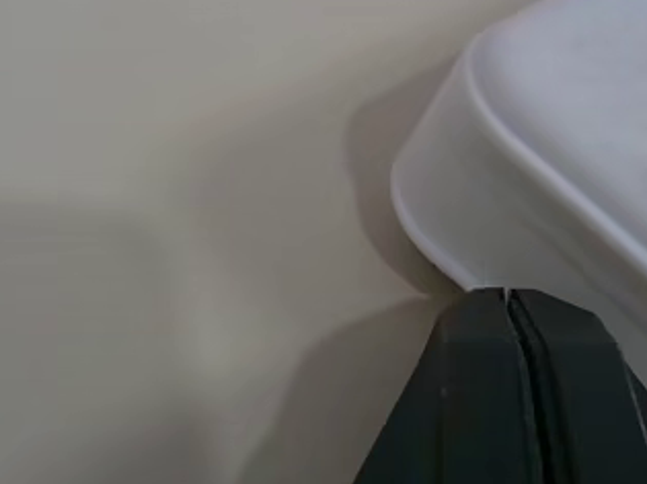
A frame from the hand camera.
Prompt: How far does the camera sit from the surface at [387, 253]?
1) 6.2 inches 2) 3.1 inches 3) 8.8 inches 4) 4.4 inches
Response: 4) 4.4 inches

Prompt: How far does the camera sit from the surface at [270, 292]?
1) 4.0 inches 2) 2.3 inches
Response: 1) 4.0 inches

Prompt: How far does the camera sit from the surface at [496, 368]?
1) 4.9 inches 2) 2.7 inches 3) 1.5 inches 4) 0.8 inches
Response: 2) 2.7 inches

